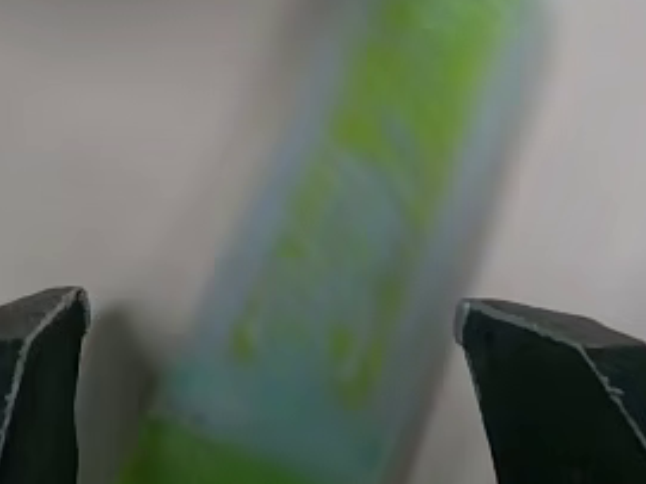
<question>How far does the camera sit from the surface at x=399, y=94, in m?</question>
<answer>0.140 meters</answer>
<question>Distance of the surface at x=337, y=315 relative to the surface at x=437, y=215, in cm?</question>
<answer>2.2 centimeters</answer>
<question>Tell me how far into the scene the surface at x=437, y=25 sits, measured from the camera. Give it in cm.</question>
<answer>14.8 centimeters</answer>
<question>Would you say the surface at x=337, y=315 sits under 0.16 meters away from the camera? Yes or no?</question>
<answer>Yes</answer>
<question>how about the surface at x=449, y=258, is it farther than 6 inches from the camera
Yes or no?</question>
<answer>No</answer>
